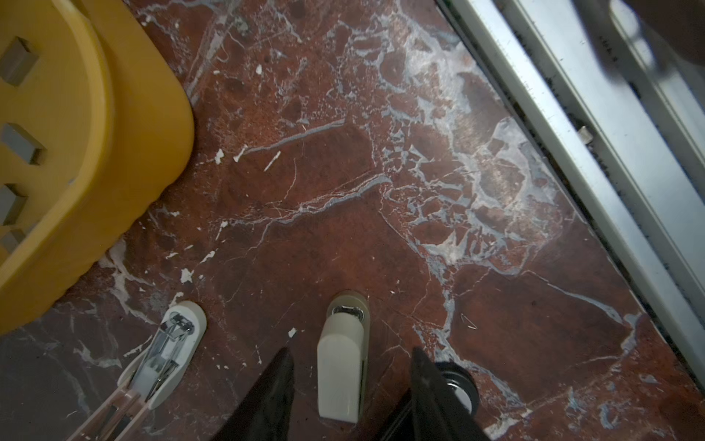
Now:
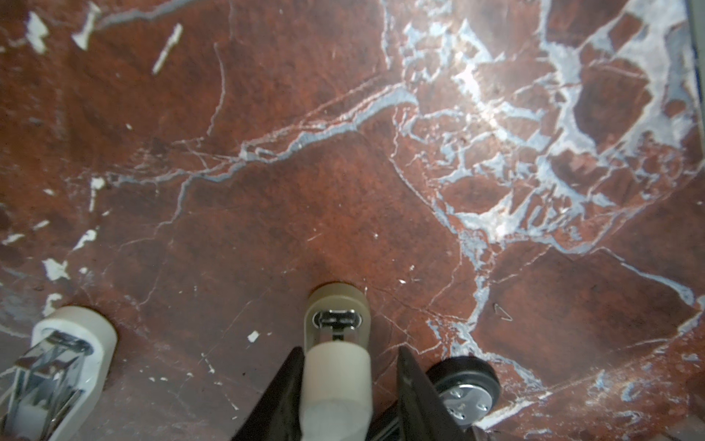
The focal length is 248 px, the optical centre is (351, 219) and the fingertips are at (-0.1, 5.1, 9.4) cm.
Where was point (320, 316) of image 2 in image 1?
[337, 310]
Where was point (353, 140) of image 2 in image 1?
[359, 201]
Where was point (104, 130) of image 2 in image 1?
[235, 197]
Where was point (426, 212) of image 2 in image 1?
[403, 243]
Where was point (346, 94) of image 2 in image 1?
[354, 178]
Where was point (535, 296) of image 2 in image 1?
[490, 308]
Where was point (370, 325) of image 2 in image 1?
[370, 326]
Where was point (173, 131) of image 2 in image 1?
[267, 197]
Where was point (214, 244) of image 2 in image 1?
[278, 261]
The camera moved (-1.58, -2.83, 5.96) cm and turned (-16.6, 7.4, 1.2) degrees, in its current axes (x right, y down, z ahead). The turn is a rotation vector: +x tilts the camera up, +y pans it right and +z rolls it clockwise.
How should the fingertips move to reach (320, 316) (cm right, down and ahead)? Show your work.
Match in image 1: (337, 310)
Lens distortion: small
Without the rotation = (337, 310) rotated by (16.6, -7.4, -1.2) degrees = (307, 236)
Disparity in y = 236 − 316 = -80 px
Pixels from centre = 236 − 219 = 17 px
Depth = (focal length × move down − pixels from centre × move ahead) / disparity = (248 × (-2.83) − 17 × 5.96) / (-80) = (-701.84 − 101.32) / (-80) = -803.16 / (-80) = 10.0 cm
Right of the camera ≈ -1.3 cm
Down from the camera ≈ 3.7 cm
Offset = (right, down, depth) − fingertips = (-1.3, 3.7, 10.0) − (-0.1, 5.1, 9.4) = (-1.2, -1.4, 0.6) cm
If I closed now, would that point be between the fingertips? maybe
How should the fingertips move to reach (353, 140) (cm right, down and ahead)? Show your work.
Match in image 1: (359, 201)
Lens distortion: small
Without the rotation = (359, 201) rotated by (16.6, -7.4, -1.2) degrees = (325, 125)
Disparity in x = 325 − 353 = -28 px
Pixels from centre = 325 − 351 = -26 px
Depth = (focal length × move right − pixels from centre × move ahead) / disparity = (248 × (-1.58) − (-26) × 5.96) / (-28) = (-391.84 − (-154.96)) / (-28) = -236.88 / (-28) = 8.5 cm
Right of the camera ≈ 0.1 cm
Down from the camera ≈ -2.5 cm
Offset = (right, down, depth) − fingertips = (0.1, -2.5, 8.5) − (-0.1, 5.1, 9.4) = (0.2, -7.6, -0.9) cm
If I closed now, would that point be between the fingertips? no
